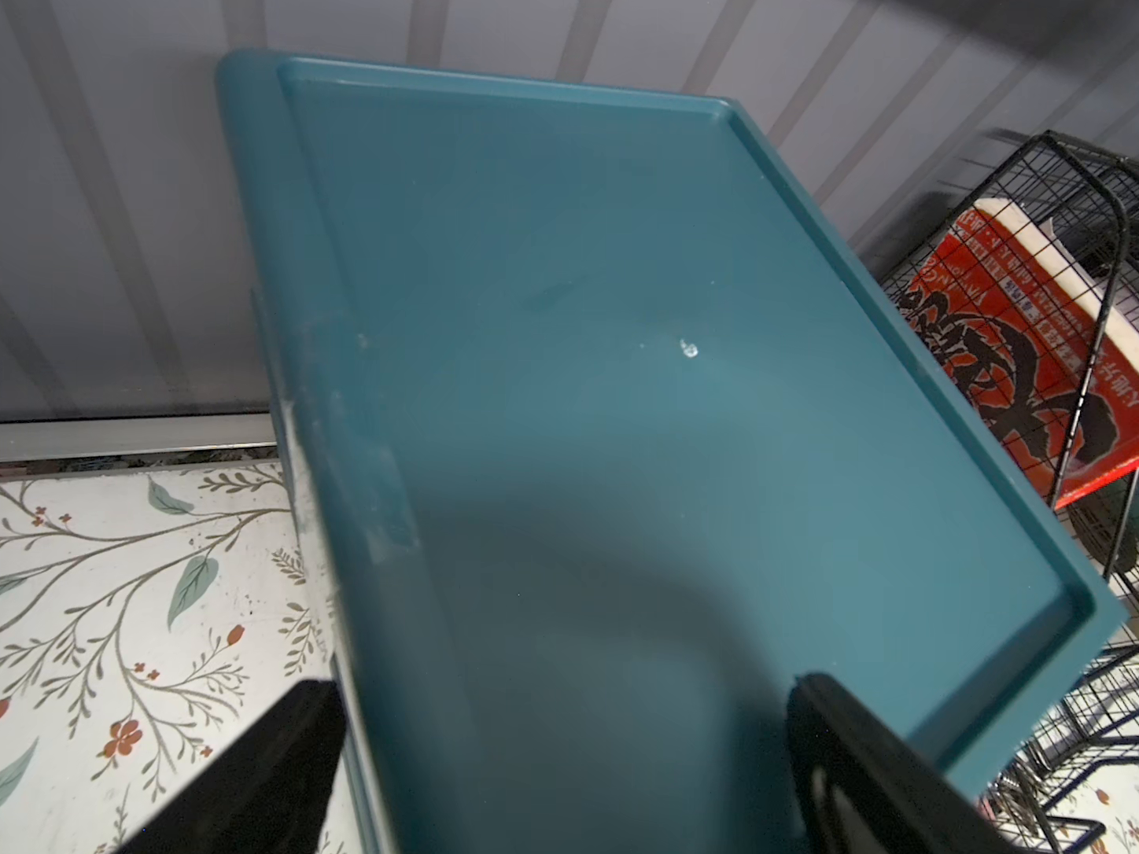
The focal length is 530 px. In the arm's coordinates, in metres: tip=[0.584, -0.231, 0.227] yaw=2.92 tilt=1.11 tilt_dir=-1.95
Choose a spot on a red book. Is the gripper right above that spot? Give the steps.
Red book: at (1028, 373)
Going straight down, the gripper lands at: (555, 701)
Gap right in the picture ≈ 0.277 m
Gap up in the picture ≈ 0.160 m
Picture right, in the arm's axes = (cos(yaw), sin(yaw)) = (cos(2.92), sin(2.92)) = (-0.976, 0.220)
Picture up, in the arm's axes = (-sin(yaw), cos(yaw)) = (-0.220, -0.976)
Move = gap right * picture right + gap up * picture up = 0.277 * (-0.976, 0.220) + 0.160 * (-0.220, -0.976) = (-0.306, -0.095) m
Target = tip + move = (0.584, -0.231) + (-0.306, -0.095) = (0.278, -0.326) m
Length of the move = sqrt((-0.306)^2 + (-0.095)^2) = 0.320 m
Lined up (within 0.02 m)? 0.320 >= 0.02, so no
